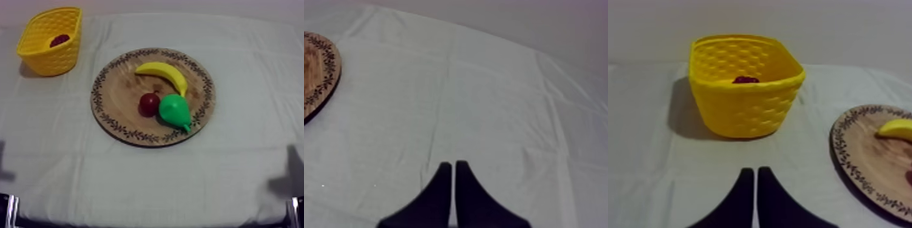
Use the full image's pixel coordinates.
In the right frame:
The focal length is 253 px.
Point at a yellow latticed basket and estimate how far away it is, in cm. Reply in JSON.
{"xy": [745, 107], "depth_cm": 38.0}
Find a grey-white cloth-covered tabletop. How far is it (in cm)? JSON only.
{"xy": [628, 163], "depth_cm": 37.1}
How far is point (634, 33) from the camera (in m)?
0.625
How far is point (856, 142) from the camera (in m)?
0.441
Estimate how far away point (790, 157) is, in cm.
41.0
